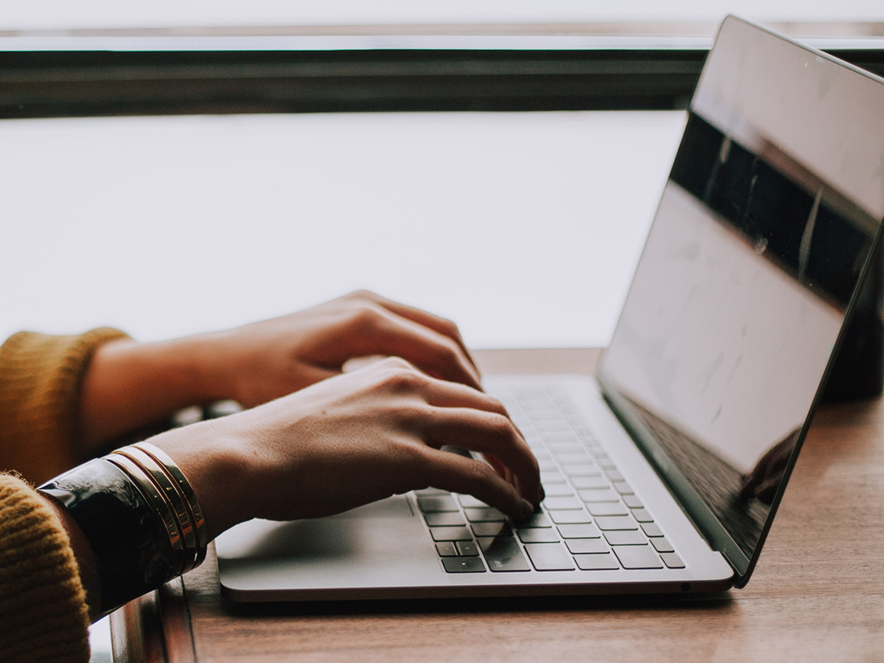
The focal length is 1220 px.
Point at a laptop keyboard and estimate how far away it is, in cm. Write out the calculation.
Pixel: (561, 519)
Edge pixels: (421, 511), (643, 505)
Size in the image = √((643 - 421)² + (511 - 505)²) = 222 px
Real size ≈ 10.3 cm
Distance = focal length · real size / size in the image = 1220 · 10.3 / 222 = 56.6 cm
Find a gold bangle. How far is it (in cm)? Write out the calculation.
Pixel: (171, 500)
Edge pixels: (136, 447), (195, 565)
Size in the image = √((195 - 136)² + (565 - 447)²) = 132 px
Real size ≈ 5.5 cm
Distance = focal length · real size / size in the image = 1220 · 5.5 / 132 = 50.8 cm
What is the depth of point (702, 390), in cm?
60.7
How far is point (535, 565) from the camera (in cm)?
52.0
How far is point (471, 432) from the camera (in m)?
0.561
